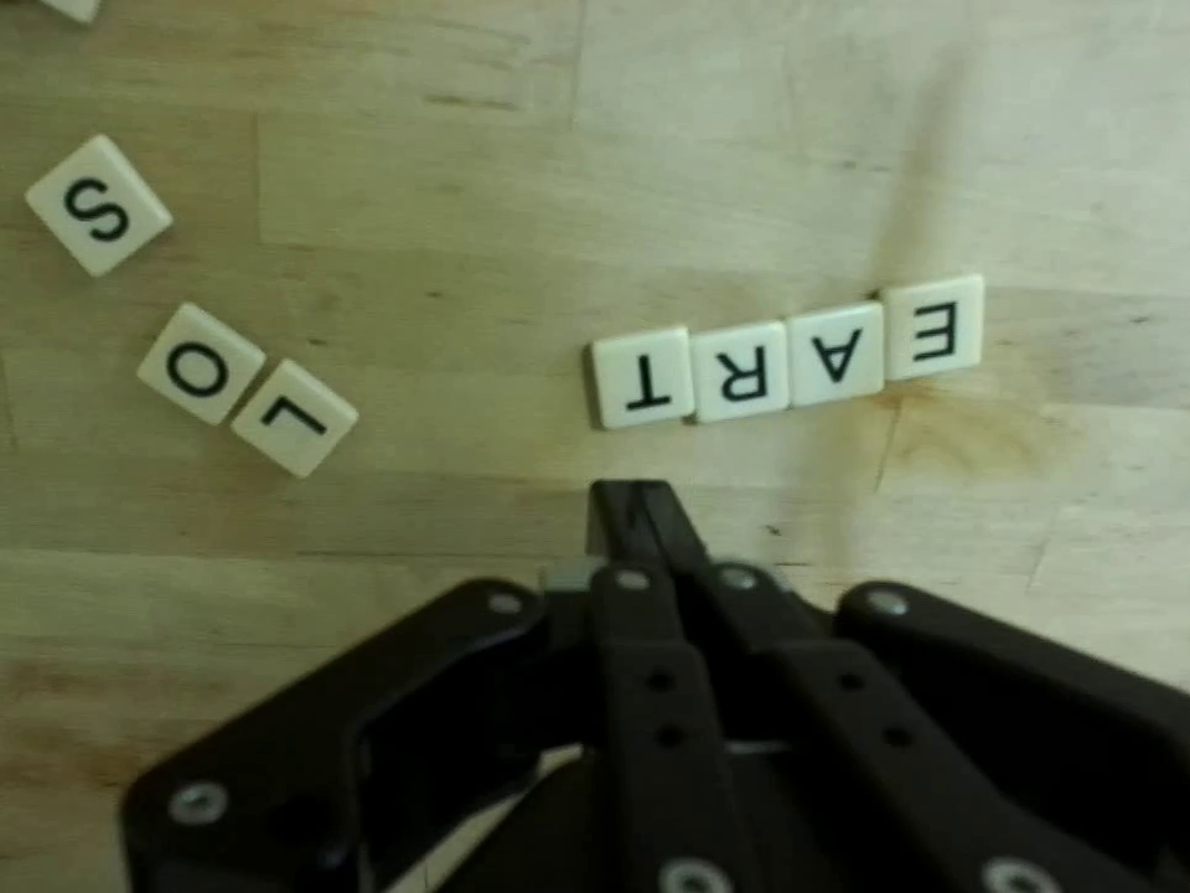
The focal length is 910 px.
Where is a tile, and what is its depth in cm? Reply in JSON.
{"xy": [93, 202], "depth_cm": 16.2}
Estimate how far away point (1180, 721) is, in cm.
9.6
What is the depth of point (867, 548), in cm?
20.2
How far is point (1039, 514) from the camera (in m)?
0.199
